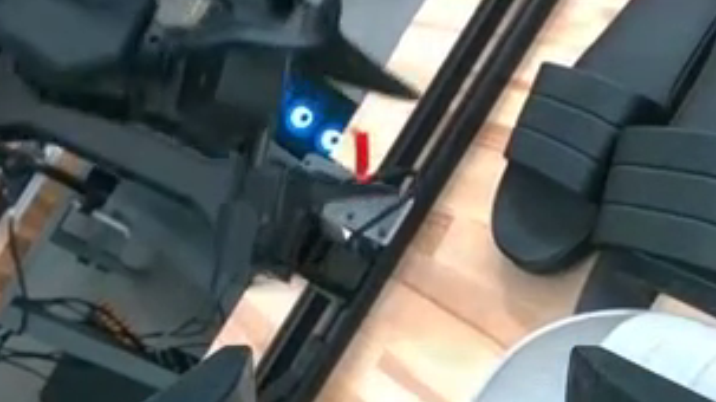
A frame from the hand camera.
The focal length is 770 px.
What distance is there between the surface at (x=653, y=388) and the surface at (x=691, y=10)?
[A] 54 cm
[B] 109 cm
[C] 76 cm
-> [A]
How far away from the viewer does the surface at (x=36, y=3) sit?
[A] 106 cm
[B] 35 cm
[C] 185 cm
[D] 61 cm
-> [B]
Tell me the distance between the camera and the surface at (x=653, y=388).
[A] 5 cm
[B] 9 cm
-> [B]
